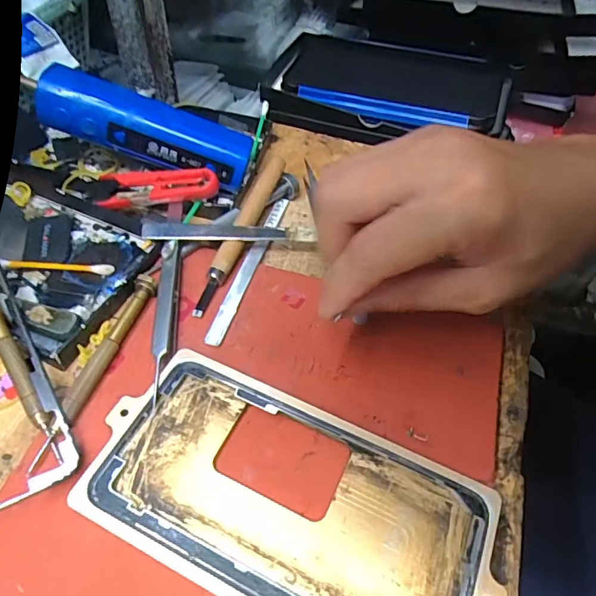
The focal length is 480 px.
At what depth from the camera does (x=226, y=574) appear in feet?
0.601

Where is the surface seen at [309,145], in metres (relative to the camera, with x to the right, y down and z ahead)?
(0.009, -0.120, 0.375)

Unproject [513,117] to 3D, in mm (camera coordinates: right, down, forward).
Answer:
(204, -171, 454)

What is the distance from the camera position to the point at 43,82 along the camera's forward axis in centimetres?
28.4

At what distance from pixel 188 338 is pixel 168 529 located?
9.8cm

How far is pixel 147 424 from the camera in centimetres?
22.2

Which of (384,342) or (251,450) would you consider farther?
(384,342)

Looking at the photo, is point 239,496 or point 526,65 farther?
point 526,65

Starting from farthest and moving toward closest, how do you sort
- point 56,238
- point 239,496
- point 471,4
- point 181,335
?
point 471,4 > point 56,238 > point 181,335 > point 239,496

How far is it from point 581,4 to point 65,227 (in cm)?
49.6

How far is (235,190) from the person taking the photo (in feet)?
1.063

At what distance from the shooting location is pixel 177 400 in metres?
0.230

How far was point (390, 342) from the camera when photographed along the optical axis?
26.0cm

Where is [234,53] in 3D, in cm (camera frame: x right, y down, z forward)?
(-8.2, -31.7, 62.1)

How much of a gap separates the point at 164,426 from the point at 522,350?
0.637 feet

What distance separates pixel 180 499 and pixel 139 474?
2.2 cm

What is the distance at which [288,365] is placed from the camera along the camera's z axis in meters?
0.248

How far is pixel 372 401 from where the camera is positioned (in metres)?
0.238

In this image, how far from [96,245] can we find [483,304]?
224 millimetres

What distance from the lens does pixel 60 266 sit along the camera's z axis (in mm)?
275

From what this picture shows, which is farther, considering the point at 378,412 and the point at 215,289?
the point at 215,289

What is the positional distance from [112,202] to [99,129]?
44 mm

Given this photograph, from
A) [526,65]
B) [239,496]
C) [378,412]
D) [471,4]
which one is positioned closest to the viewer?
[239,496]
